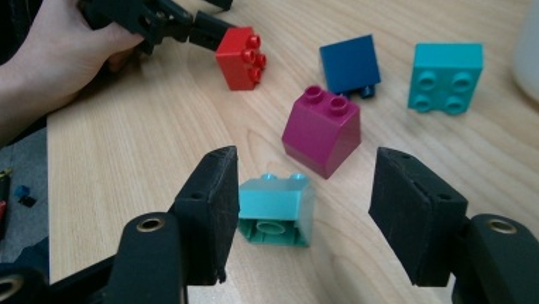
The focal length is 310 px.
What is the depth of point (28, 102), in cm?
24.2
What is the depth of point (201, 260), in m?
0.076
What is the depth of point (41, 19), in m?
0.231
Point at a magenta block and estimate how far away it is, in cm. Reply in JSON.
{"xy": [322, 130], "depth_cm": 15.5}
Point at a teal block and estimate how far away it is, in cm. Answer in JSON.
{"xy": [447, 62], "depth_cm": 15.2}
